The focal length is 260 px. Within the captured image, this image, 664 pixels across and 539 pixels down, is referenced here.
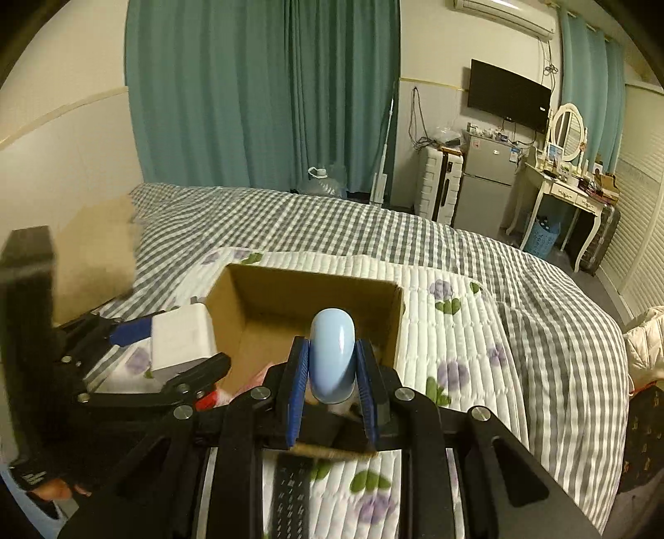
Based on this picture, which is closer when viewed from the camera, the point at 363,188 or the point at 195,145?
the point at 195,145

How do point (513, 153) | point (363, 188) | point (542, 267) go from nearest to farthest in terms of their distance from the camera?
point (542, 267), point (513, 153), point (363, 188)

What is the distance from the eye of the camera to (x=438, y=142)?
156.6 cm

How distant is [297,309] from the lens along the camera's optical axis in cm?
35.8

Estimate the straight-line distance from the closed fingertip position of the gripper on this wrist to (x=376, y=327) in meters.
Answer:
0.234

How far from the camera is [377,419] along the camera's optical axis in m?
0.067

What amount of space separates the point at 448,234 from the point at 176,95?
1318mm

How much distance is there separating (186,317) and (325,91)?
92.11 inches

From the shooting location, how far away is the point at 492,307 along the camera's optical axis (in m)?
0.363

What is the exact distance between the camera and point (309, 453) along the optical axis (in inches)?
7.01

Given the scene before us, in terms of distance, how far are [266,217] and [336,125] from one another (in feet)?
6.158

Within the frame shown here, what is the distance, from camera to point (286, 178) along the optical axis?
2.173 metres

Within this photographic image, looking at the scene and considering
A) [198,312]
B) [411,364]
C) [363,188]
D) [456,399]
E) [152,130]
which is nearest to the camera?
[198,312]

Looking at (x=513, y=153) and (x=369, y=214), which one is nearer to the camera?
(x=369, y=214)

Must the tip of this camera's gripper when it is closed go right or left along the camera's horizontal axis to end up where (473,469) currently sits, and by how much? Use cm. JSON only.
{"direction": "right", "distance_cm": 3.6}

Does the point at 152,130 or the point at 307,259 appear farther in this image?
the point at 152,130

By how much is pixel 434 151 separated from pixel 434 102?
1.859 ft

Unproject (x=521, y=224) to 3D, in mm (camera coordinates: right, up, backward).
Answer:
(1633, 472, -1726)

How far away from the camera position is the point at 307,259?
46.7cm

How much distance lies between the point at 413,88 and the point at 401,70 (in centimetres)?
18.7

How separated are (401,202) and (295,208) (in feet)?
6.008

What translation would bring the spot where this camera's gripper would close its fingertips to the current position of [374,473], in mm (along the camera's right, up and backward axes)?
(47, -186, -99)

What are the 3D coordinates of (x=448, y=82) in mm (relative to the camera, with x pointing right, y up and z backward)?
(924, 1558, -1421)

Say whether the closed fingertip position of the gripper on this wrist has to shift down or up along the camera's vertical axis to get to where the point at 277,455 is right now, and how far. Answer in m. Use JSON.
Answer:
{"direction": "down", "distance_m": 0.181}

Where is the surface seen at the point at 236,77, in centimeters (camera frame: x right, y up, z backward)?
(-58.7, 124.4, -113.6)

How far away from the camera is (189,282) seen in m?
0.414

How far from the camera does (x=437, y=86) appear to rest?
1.474m
